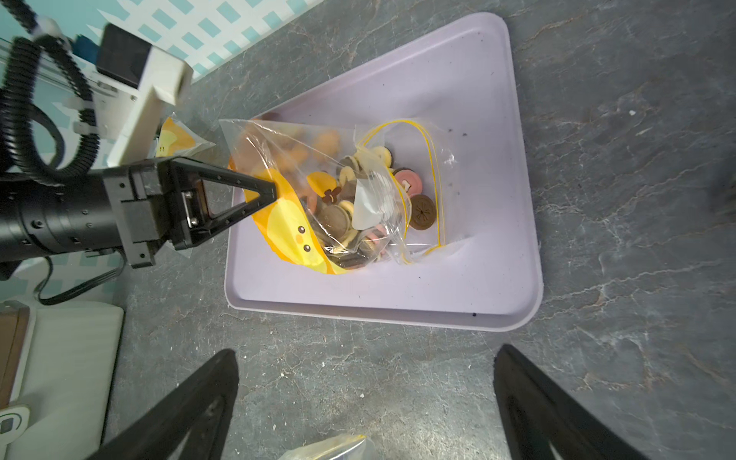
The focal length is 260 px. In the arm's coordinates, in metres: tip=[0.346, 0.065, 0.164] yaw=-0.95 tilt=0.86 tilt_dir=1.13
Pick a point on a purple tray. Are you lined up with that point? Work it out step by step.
Purple tray: pixel (443, 80)
Where the gripper would land, going straight down: (447, 328)
Offset right in the picture ~ 0.012 m
Offset up in the picture ~ 0.224 m
Picture right, in the arm's axes = (cos(yaw), sin(yaw)) = (cos(-0.95), sin(-0.95)) = (0.582, -0.813)
Picture up, in the arm's axes = (-sin(yaw), cos(yaw)) = (0.813, 0.582)
Move = offset right * picture right + offset up * picture up = 0.012 * (0.582, -0.813) + 0.224 * (0.813, 0.582) = (0.189, 0.121) m
New position = tip + move = (0.346, 0.065) + (0.189, 0.121) = (0.535, 0.186) m
Length of the move = sqrt(0.189**2 + 0.121**2) = 0.224 m
Lined up (within 0.02 m)? 0.224 >= 0.02, so no
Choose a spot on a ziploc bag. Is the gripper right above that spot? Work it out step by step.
Ziploc bag: pixel (335, 222)
Where the gripper would land, going straight down: (447, 328)
Offset right in the picture ~ -0.077 m
Offset up in the picture ~ 0.082 m
Picture right, in the arm's axes = (cos(yaw), sin(yaw)) = (cos(-0.95), sin(-0.95)) = (0.582, -0.813)
Picture up, in the arm's axes = (-sin(yaw), cos(yaw)) = (0.813, 0.582)
Move = offset right * picture right + offset up * picture up = -0.077 * (0.582, -0.813) + 0.082 * (0.813, 0.582) = (0.022, 0.110) m
New position = tip + move = (0.346, 0.065) + (0.022, 0.110) = (0.368, 0.175) m
Length of the move = sqrt(0.022**2 + 0.110**2) = 0.112 m
Lined up (within 0.02 m)? 0.112 >= 0.02, so no
